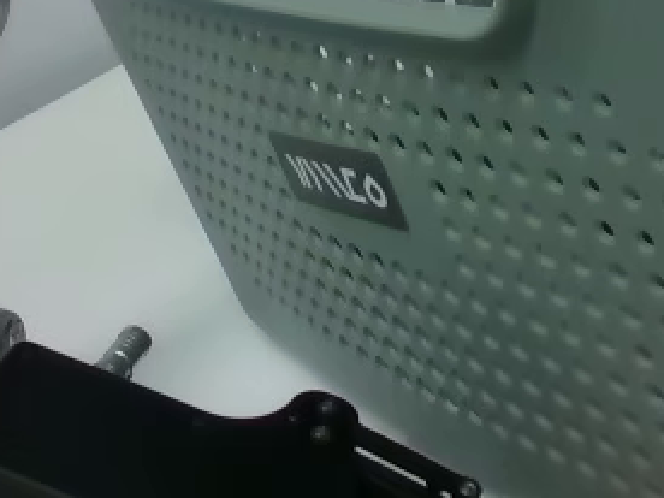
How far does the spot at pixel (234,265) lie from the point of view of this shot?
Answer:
49.0 centimetres
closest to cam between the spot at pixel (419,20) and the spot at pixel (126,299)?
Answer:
the spot at pixel (419,20)
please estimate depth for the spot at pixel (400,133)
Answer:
32.3 centimetres
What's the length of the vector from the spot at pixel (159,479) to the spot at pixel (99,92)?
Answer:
50.9 centimetres
